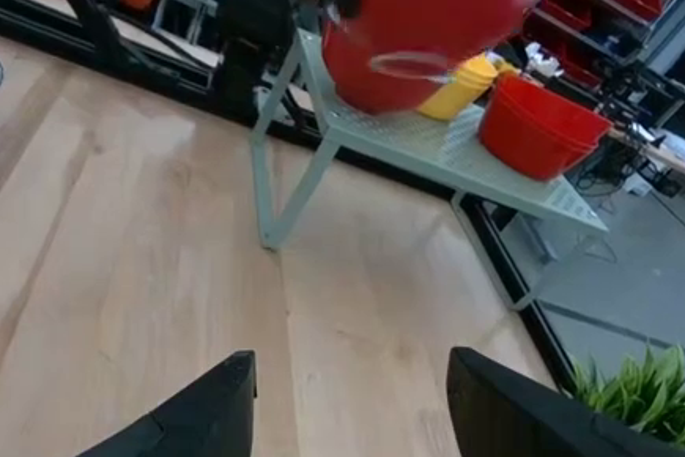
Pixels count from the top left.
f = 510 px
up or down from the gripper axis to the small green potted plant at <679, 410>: down
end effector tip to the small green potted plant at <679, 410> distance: 305 mm
